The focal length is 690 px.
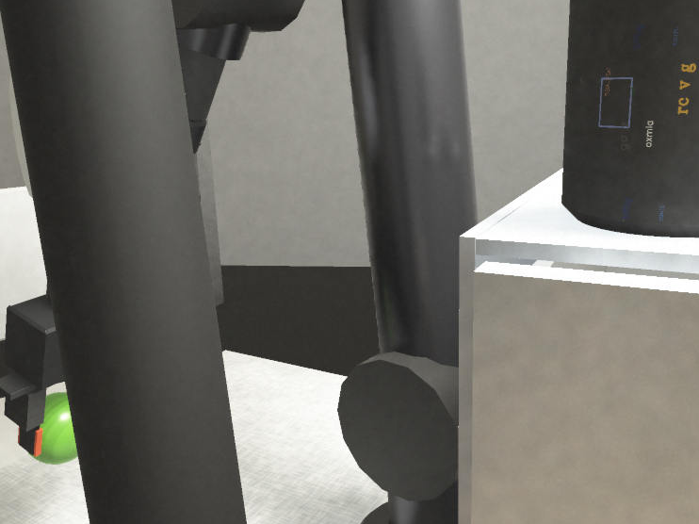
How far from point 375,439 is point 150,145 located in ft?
1.09

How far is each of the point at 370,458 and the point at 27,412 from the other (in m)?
0.26

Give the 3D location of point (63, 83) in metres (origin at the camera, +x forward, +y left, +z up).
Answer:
(0.243, 0.102, 0.064)

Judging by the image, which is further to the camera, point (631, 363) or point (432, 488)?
point (432, 488)

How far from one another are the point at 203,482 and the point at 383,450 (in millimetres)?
263

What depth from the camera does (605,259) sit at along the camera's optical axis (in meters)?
0.24

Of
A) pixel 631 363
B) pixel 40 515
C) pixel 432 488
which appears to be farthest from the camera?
pixel 40 515

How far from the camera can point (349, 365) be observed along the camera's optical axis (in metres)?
2.52

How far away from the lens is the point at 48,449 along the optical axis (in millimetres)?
562

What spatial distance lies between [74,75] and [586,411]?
215 millimetres

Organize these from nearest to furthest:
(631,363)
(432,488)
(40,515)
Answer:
1. (631,363)
2. (432,488)
3. (40,515)

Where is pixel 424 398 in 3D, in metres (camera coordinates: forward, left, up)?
(0.481, -0.052, -0.095)

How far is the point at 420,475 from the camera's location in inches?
19.65

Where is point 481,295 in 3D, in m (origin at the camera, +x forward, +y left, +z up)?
(0.247, -0.047, -0.012)

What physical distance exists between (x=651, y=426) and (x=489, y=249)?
8.0 centimetres

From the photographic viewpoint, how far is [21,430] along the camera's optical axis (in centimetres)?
55.2

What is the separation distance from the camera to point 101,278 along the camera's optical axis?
253 millimetres

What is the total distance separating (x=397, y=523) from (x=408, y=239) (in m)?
0.24

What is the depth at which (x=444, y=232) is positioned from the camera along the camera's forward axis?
1.584 ft

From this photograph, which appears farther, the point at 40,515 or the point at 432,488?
the point at 40,515

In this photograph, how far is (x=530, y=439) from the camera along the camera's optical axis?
0.25m

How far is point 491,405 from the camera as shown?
25.6 centimetres
